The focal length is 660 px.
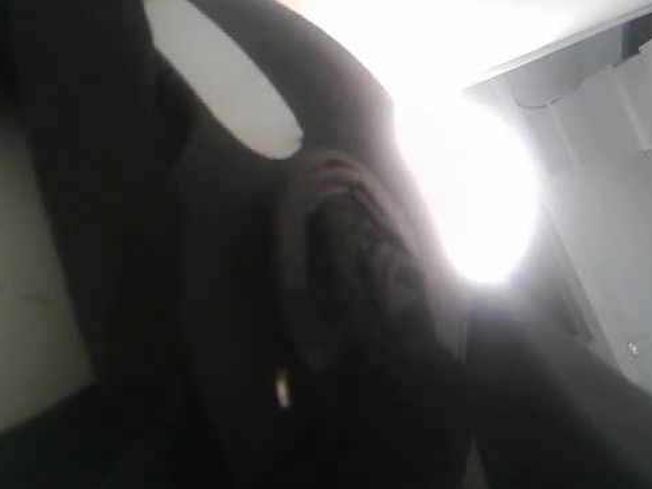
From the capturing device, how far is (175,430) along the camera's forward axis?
7.3 centimetres

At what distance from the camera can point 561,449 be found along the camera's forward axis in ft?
0.219

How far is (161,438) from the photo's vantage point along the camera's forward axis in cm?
7.0

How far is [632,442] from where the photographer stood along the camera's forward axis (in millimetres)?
68

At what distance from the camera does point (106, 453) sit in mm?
66

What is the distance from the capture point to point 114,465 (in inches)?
2.46

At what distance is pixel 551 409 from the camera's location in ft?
0.259
